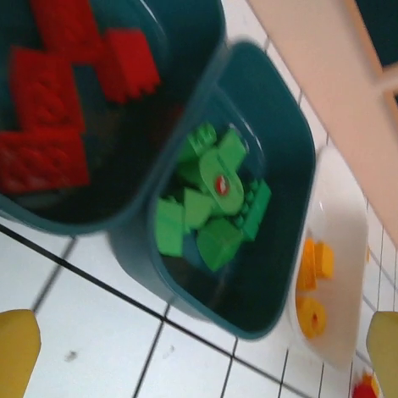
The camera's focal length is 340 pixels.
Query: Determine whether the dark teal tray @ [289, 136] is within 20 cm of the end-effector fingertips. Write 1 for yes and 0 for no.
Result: 0
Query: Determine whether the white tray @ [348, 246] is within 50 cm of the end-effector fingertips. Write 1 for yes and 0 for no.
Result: 1
